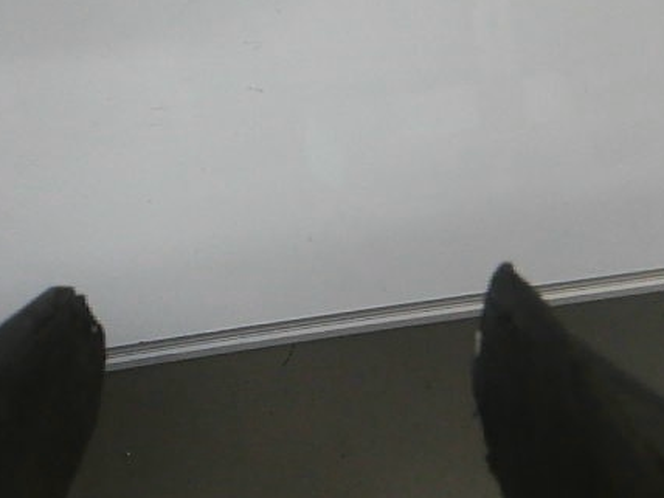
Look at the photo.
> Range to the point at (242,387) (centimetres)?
114.8 cm
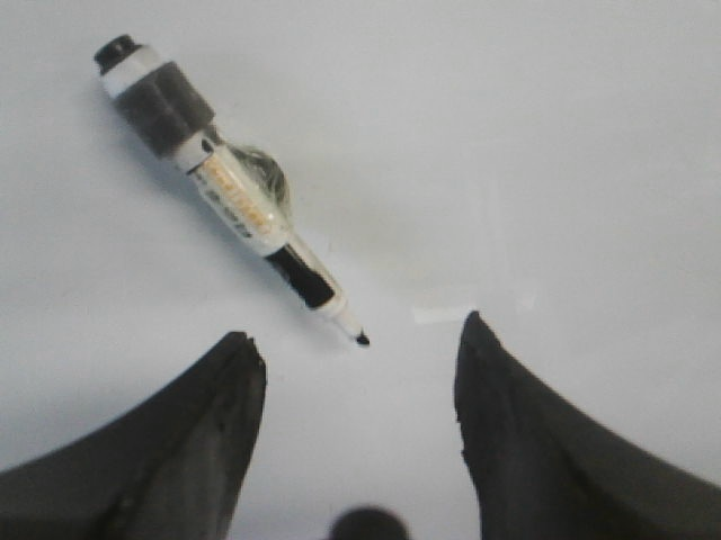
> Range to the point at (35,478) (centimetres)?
6.7 cm
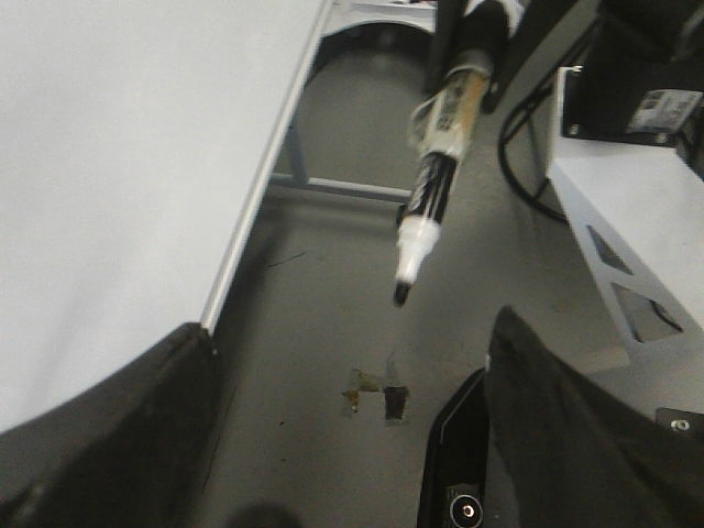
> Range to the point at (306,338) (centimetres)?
116.3 cm
